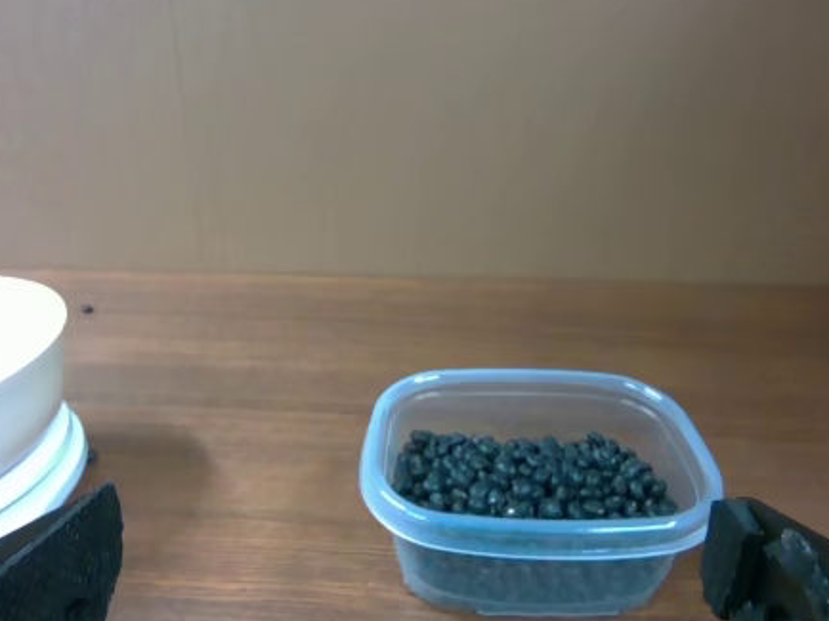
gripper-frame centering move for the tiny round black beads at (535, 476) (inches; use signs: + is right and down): 2, 5
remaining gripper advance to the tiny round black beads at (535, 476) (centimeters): 16
